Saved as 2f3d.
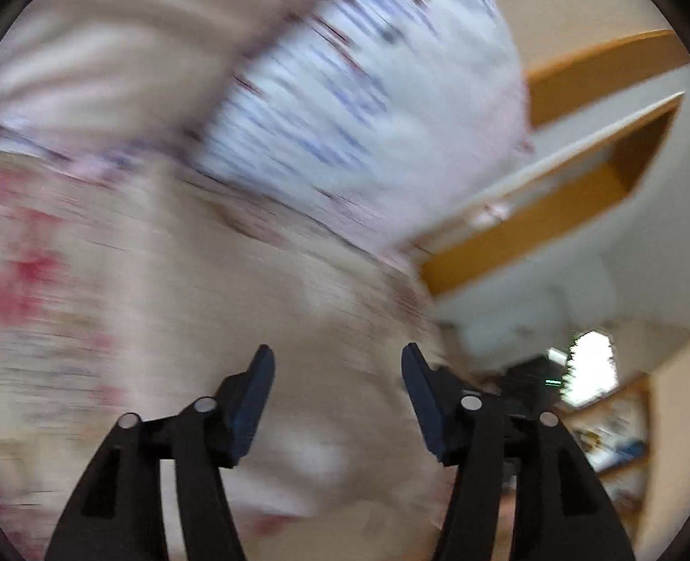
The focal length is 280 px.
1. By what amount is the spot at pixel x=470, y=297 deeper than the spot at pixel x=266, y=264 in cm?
233.7 cm
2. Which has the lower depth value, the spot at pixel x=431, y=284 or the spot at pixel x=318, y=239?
the spot at pixel x=318, y=239
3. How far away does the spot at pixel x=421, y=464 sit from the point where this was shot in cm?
33.7 cm
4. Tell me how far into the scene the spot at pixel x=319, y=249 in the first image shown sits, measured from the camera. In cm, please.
36.5 cm
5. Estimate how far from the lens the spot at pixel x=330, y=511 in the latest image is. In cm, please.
18.7 cm
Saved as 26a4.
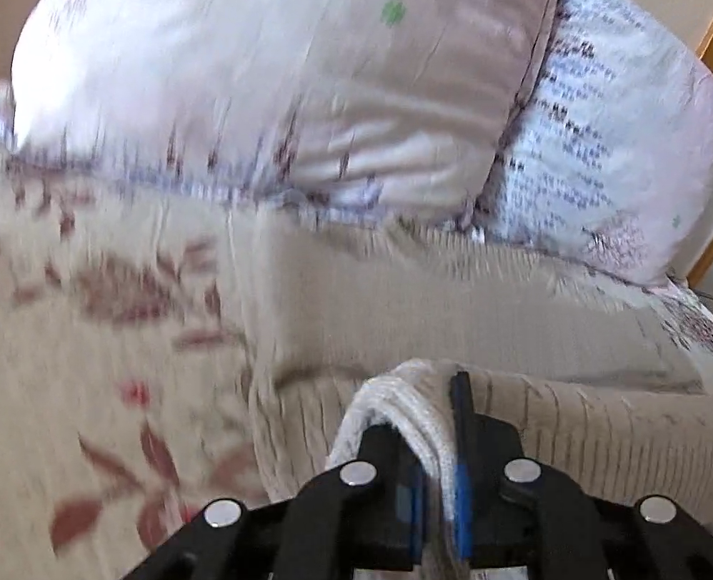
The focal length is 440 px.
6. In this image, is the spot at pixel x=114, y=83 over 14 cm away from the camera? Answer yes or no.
yes
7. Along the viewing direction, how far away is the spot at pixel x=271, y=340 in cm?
28.8 cm
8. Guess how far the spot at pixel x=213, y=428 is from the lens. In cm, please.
22.8 cm
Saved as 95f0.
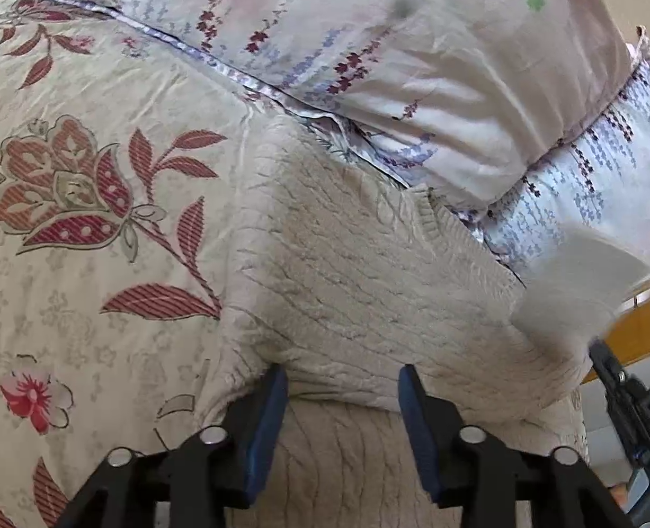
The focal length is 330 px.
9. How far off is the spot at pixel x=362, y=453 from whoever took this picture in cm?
12.7 cm
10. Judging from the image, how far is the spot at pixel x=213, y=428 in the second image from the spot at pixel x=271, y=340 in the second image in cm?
7.8 cm
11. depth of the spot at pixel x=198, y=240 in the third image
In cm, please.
14.1 cm
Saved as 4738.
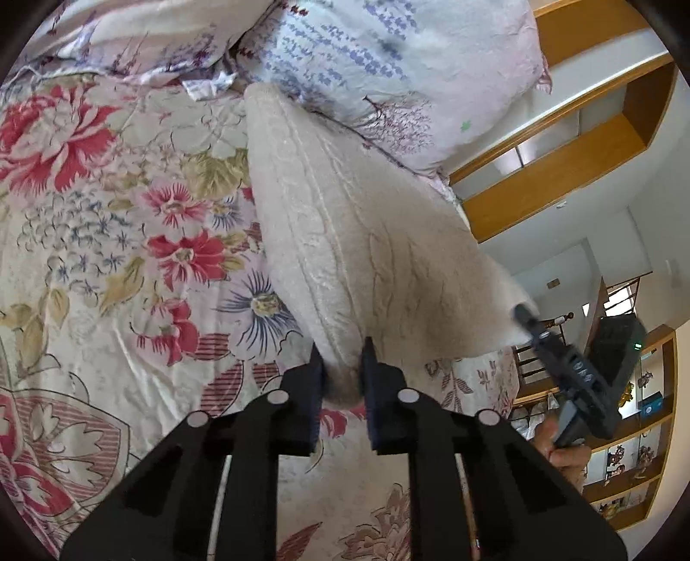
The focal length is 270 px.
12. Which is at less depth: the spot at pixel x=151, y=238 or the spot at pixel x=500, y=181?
the spot at pixel x=151, y=238
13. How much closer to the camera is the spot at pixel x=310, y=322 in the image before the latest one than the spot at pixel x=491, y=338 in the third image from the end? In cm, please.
22.9 cm
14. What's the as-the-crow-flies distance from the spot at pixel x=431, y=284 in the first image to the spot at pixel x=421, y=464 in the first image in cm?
148.7 cm
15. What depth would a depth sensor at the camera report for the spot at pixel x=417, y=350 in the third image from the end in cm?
32.4 cm
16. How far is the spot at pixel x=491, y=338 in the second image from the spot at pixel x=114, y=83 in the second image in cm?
40.3 cm
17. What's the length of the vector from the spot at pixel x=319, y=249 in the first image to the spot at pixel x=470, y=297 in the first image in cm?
259.5 cm
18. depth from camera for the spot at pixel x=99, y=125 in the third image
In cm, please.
12.8 cm
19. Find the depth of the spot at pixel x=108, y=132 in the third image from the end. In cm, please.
33.4 cm
